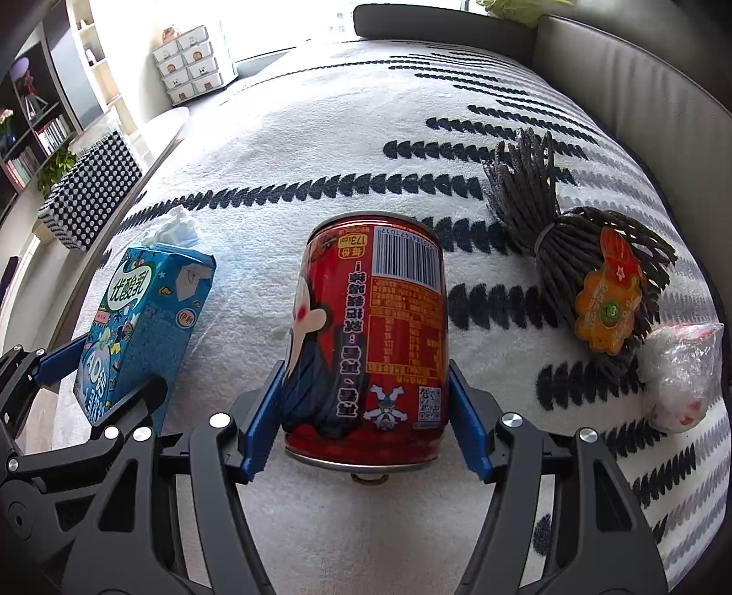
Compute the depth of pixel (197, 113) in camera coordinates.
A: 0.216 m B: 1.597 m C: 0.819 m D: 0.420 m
B
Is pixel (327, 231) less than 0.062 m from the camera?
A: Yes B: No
B
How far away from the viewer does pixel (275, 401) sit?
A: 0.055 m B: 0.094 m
B
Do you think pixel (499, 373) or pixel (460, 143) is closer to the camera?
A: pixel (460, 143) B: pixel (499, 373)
B
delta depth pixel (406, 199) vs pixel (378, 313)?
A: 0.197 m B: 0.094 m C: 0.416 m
B
